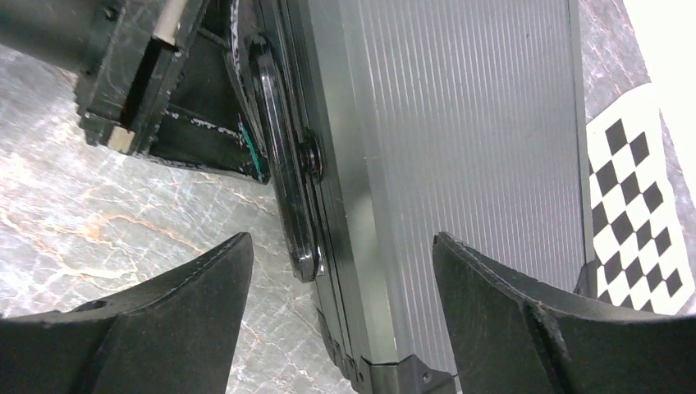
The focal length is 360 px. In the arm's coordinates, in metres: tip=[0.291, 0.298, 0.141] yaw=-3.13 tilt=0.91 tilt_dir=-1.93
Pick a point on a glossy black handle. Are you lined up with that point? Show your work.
Glossy black handle: at (286, 166)
Where the gripper would land if lowered straight down: (300, 221)
Gap right in the image ≈ -0.009 m
Gap up in the image ≈ 0.032 m
Image right, in the arm's axes = (cos(yaw), sin(yaw)) = (cos(-3.13), sin(-3.13)) = (-1.000, -0.012)
Image up, in the arm's axes = (-sin(yaw), cos(yaw)) = (0.012, -1.000)
Move = gap right × image right + gap up × image up = -0.009 × (-1.000, -0.012) + 0.032 × (0.012, -1.000) = (0.009, -0.032) m
New position = tip + move = (0.291, 0.298) + (0.009, -0.032) = (0.300, 0.266) m
Distance to move = √(0.009² + (-0.032)²) = 0.033 m
Lined up (within 0.02 m)? 0.033 ≥ 0.02, so no
